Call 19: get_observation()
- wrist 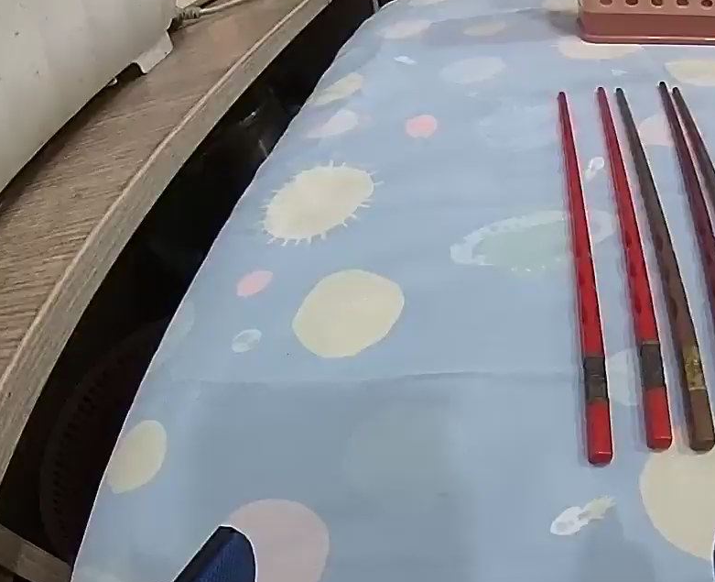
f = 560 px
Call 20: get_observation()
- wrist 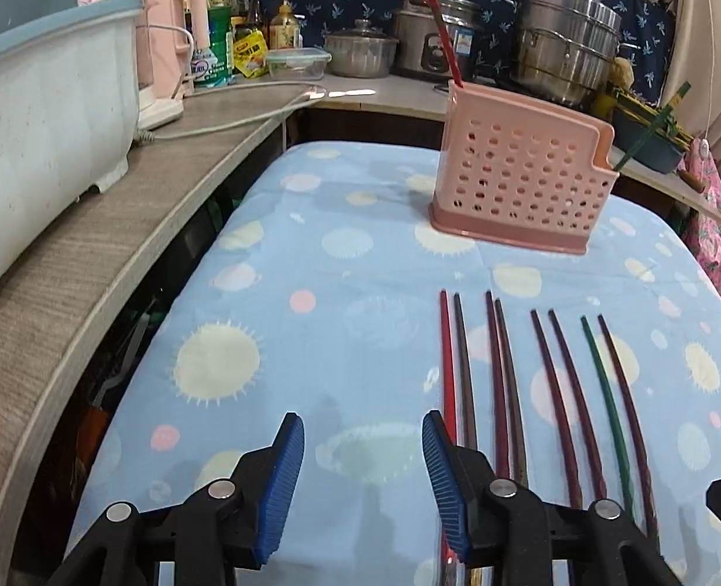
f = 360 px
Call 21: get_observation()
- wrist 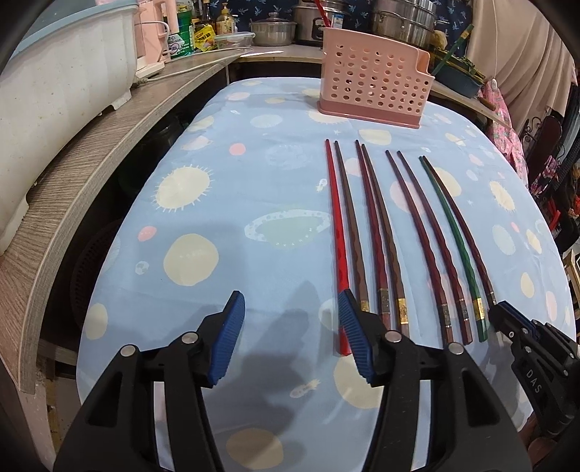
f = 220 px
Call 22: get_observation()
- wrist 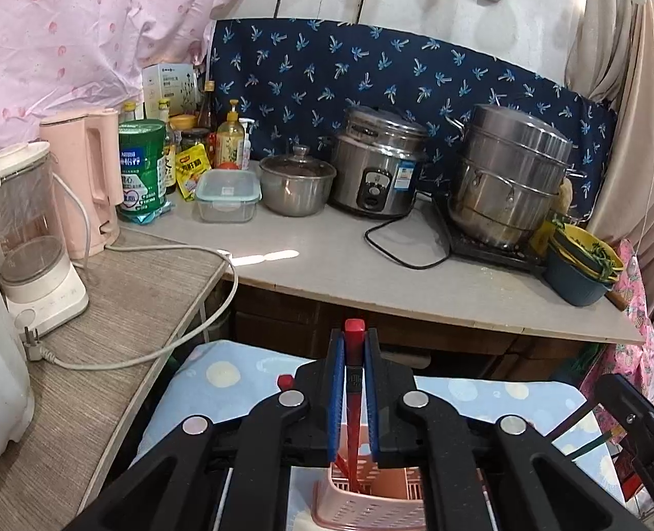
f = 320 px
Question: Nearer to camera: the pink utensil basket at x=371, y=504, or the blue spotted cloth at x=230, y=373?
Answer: The pink utensil basket

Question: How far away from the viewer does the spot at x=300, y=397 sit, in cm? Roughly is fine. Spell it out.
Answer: Eight centimetres

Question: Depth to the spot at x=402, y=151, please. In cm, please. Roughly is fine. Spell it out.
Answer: Seventy centimetres

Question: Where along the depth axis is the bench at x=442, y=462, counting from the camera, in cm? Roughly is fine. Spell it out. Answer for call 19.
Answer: Eighteen centimetres

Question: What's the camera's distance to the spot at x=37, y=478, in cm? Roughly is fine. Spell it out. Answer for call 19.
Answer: Fifty-one centimetres

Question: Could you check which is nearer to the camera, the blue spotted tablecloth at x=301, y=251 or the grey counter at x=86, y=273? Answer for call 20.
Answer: The grey counter

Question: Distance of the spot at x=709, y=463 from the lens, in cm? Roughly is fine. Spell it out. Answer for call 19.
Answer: Fourteen centimetres

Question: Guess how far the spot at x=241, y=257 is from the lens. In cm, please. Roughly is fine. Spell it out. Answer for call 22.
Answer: Fifty-seven centimetres

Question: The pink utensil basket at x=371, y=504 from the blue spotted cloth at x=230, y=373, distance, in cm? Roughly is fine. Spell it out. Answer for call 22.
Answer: Twenty-eight centimetres

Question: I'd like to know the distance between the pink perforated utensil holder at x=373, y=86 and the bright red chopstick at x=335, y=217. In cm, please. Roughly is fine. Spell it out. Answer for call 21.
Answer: Twenty-four centimetres

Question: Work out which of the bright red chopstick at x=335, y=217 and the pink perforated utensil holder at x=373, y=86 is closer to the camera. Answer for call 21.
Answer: The bright red chopstick

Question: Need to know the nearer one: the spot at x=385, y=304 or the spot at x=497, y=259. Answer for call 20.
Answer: The spot at x=385, y=304

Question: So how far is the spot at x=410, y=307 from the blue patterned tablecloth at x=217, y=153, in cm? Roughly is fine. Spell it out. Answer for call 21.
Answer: Twenty-six centimetres

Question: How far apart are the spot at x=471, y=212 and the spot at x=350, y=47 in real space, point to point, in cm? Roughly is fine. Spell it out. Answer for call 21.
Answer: Twenty-seven centimetres

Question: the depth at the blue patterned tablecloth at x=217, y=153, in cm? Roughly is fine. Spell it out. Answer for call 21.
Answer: Twenty-five centimetres

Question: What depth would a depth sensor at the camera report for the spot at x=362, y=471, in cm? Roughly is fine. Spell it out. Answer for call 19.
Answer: Eighteen centimetres

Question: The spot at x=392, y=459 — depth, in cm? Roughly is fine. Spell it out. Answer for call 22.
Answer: Six centimetres

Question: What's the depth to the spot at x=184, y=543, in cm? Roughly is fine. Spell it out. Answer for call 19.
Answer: Nineteen centimetres

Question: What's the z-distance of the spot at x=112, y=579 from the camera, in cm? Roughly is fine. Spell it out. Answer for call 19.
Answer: Eighteen centimetres

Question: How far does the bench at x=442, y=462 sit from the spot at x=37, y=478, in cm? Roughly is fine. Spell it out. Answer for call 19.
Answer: Fifty-two centimetres

